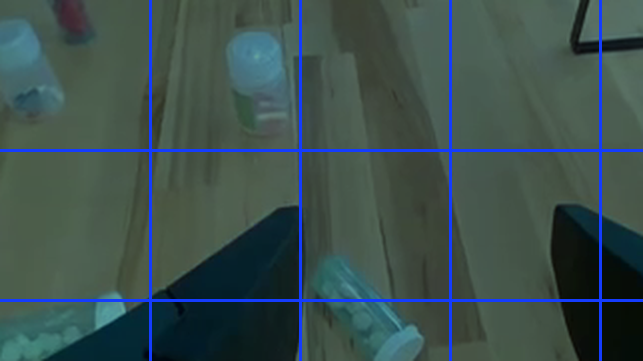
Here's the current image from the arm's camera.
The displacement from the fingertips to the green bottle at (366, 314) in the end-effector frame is 1.7 cm to the left, 14.0 cm down and 16.3 cm forward.
